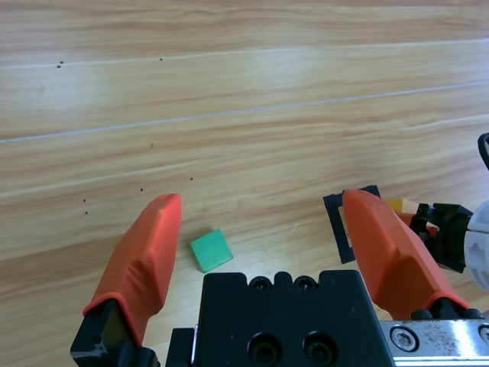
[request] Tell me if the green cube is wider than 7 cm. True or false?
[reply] false
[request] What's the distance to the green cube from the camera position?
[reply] ~36 cm
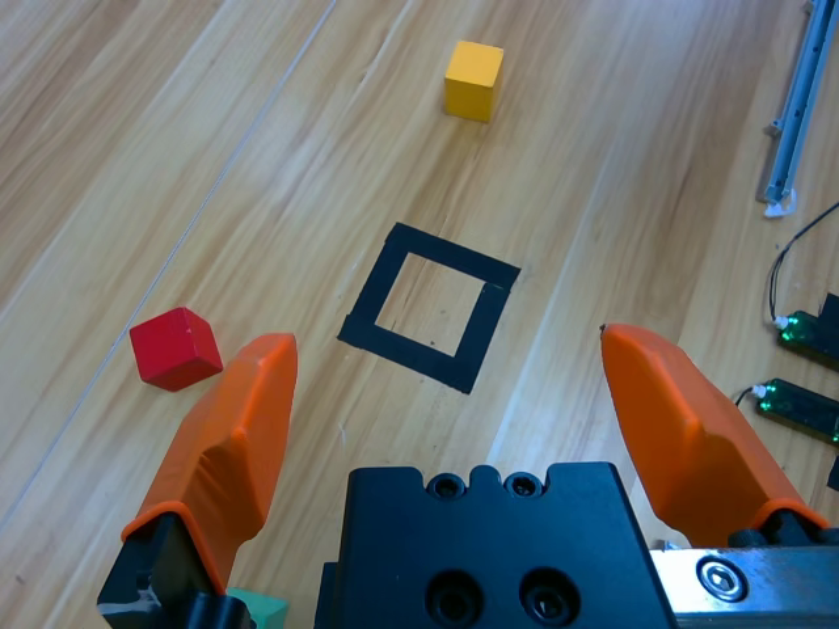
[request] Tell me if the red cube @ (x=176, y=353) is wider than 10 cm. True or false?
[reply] false
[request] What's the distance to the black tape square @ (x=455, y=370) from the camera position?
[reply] ~36 cm
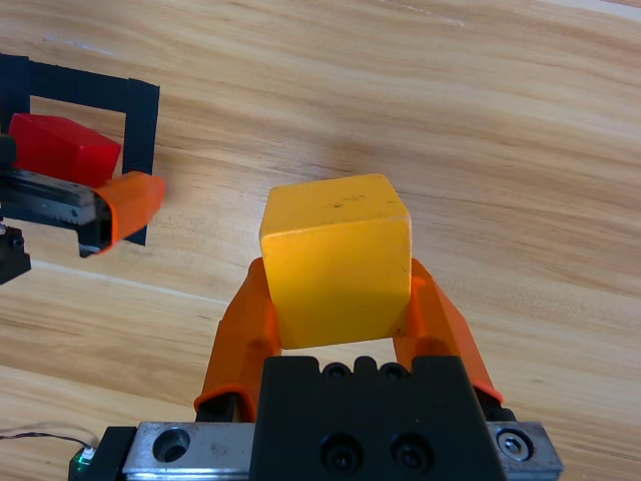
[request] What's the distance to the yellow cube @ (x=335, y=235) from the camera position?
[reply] ~11 cm
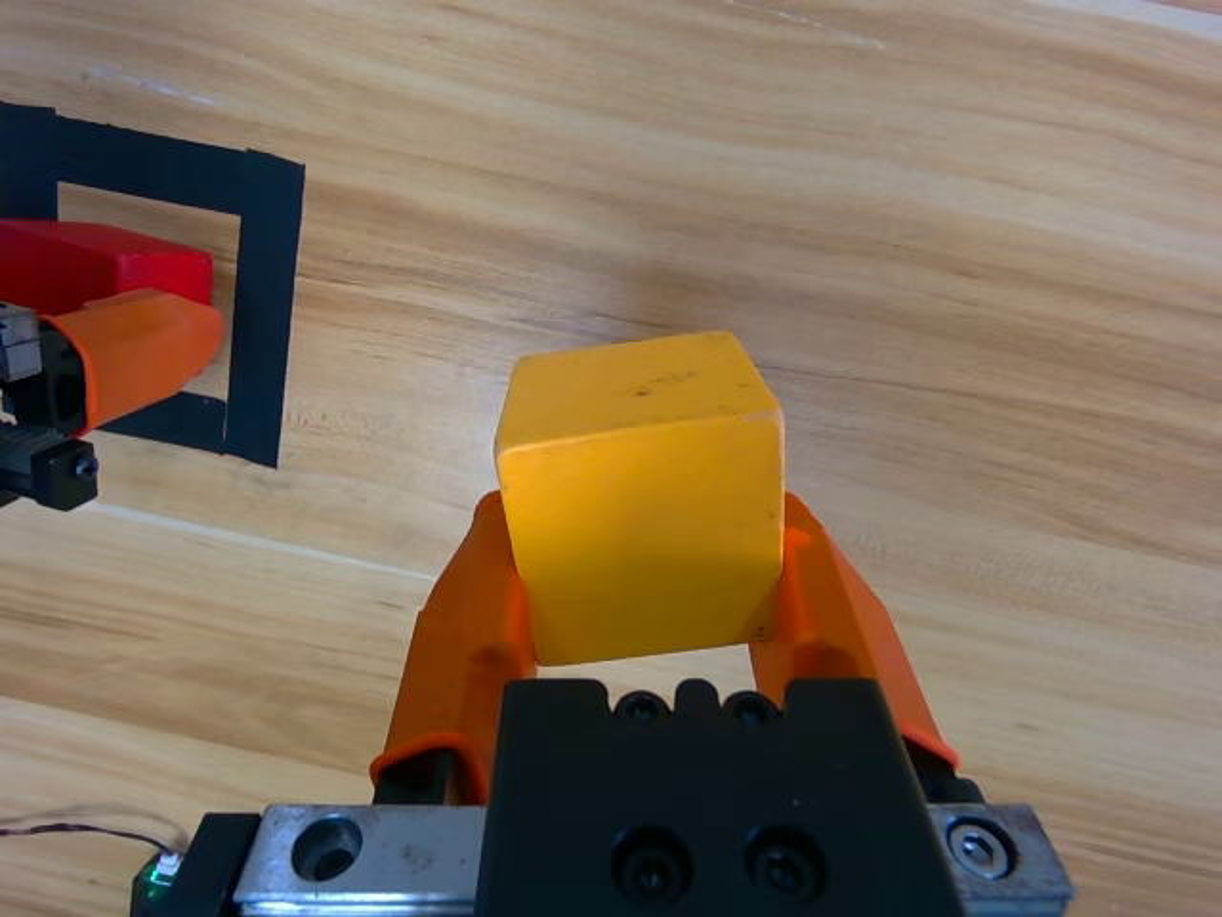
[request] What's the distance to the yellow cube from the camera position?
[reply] ~11 cm
